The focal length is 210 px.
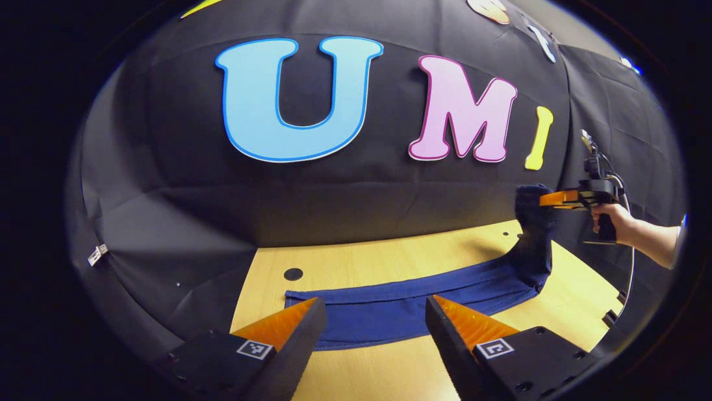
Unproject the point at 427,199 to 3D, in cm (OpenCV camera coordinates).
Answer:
(20.8, -0.5, 57.9)

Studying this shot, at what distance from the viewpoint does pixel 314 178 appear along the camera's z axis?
18.61 inches

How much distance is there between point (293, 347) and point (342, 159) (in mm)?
425

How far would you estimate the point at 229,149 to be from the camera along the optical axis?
0.39m

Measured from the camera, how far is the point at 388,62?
354 mm

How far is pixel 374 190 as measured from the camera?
1.733 feet

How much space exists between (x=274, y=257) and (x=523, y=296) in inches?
29.20

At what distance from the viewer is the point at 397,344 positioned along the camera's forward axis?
312 mm

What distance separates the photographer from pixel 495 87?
40.8 centimetres

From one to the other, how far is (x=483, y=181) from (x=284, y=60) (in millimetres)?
668

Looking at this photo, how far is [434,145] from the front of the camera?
47.4cm

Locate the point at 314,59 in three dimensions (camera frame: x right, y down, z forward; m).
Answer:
(-0.091, -0.318, 0.318)

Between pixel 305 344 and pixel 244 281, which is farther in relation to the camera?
pixel 244 281

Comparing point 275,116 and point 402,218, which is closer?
point 275,116

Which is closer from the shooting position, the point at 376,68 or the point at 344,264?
the point at 376,68

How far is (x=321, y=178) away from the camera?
1.565ft

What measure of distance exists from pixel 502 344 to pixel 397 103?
0.48 m

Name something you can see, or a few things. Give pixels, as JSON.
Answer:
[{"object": "wooden table", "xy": [374, 372]}]
